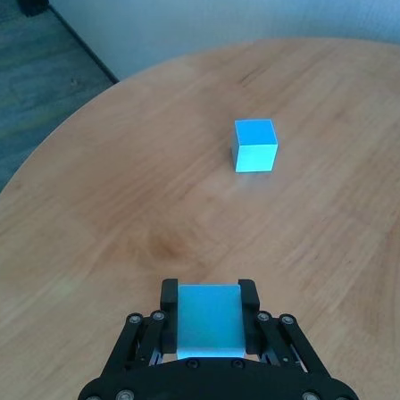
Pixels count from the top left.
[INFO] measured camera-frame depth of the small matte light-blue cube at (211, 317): 5.9 inches
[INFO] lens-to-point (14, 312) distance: 8.6 inches
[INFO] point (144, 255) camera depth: 9.6 inches
